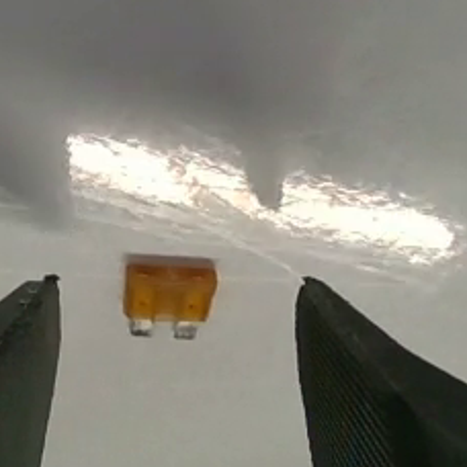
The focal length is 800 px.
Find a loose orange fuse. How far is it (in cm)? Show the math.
Location: (168, 291)
Edges: (124, 294), (212, 299)
Size in the image = sqrt((212 - 124)^2 + (299 - 294)^2) = 88 px
Actual size ≈ 1.9 cm
Depth = focal length * actual size / size in the image = 800 * 1.9 / 88 = 17.3 cm
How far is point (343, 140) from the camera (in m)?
0.154
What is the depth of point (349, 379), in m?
0.096
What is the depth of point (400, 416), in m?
0.082
